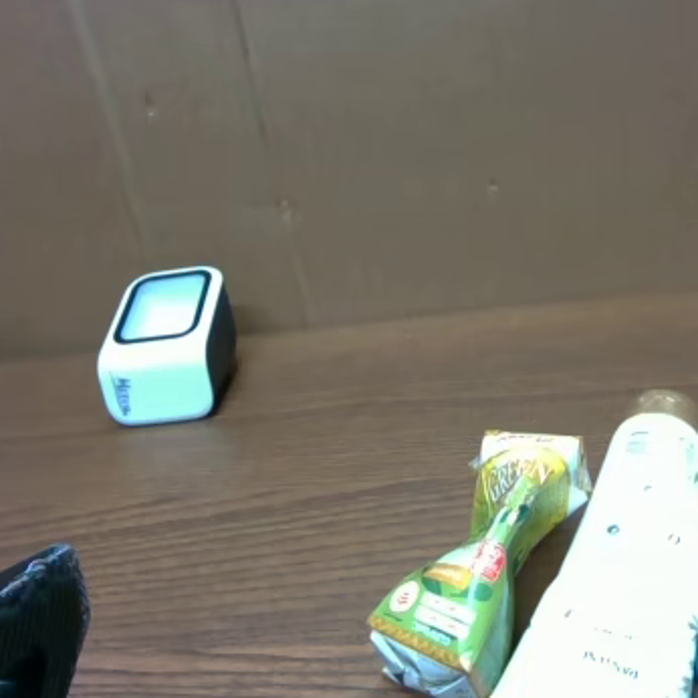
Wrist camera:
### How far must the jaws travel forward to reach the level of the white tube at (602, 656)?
Looks like 4.2 in.

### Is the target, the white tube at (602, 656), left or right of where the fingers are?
right

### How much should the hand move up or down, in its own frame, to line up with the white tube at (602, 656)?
Estimate: 5.6 in down.

